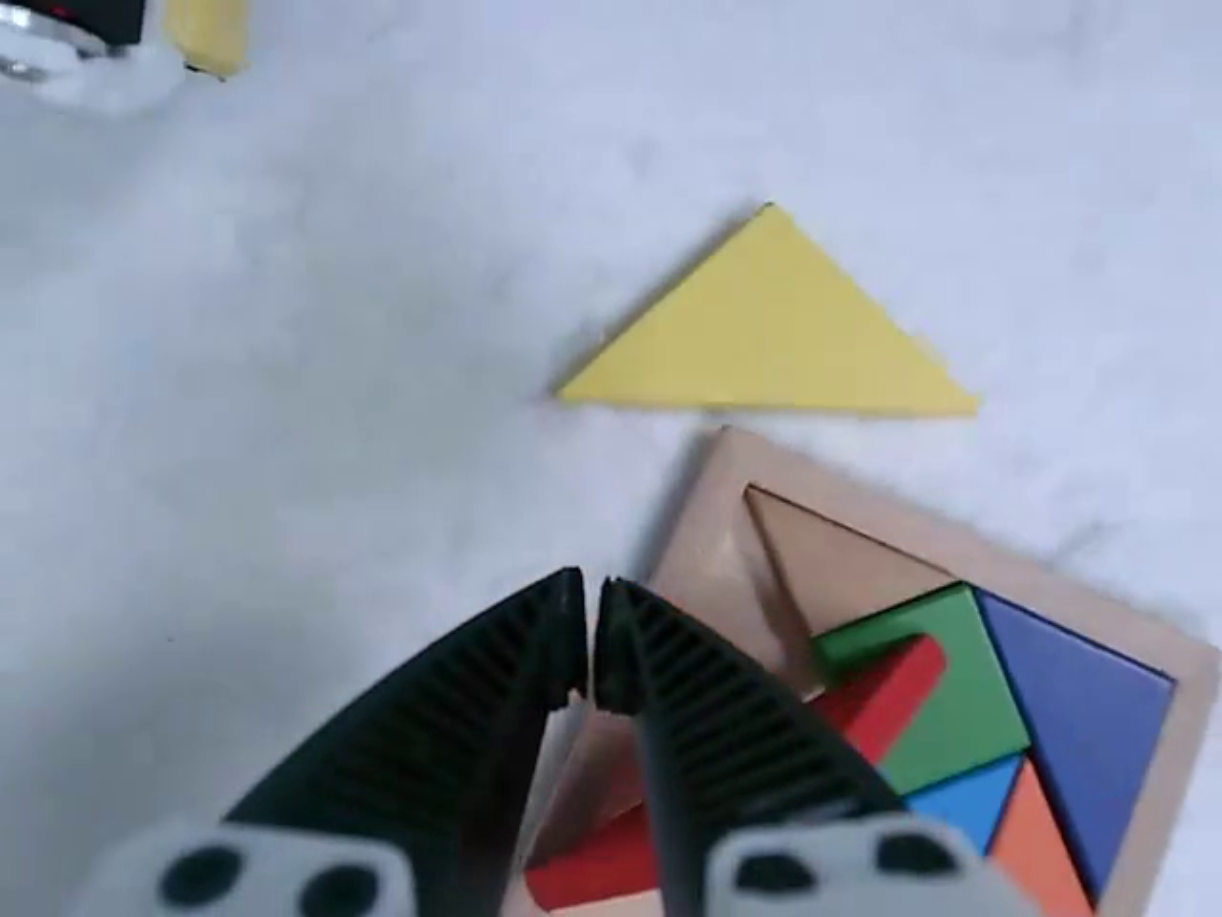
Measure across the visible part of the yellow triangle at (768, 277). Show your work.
Actual span ~ 4.7 cm
Edges: (765, 409), (771, 203)
Span in the image = sqrt((771 - 765)**2 + (409 - 203)**2) = 206 px
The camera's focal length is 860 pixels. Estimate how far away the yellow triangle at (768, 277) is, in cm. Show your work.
Distance from the camera = focal length * actual span / span in the image = 860 * 4.7 / 206 = 19.6 cm
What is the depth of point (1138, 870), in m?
0.17
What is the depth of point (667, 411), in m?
0.19
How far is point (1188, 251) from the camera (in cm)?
20.7
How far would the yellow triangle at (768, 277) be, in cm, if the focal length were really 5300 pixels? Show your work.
Distance from the camera = focal length * actual span / span in the image = 5300 * 4.7 / 206 = 120.9 cm
